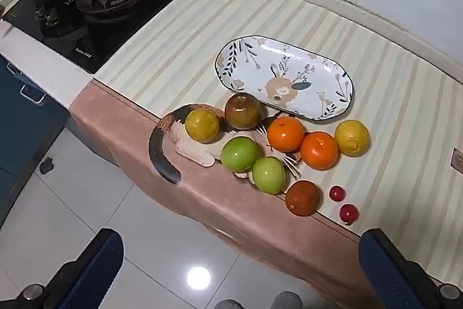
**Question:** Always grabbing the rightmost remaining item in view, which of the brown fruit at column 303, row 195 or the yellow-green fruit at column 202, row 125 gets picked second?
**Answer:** the yellow-green fruit

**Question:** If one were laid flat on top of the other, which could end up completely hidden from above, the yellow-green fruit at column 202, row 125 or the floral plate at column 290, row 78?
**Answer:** the yellow-green fruit

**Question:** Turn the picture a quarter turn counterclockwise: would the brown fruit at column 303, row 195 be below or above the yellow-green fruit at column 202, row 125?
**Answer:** above

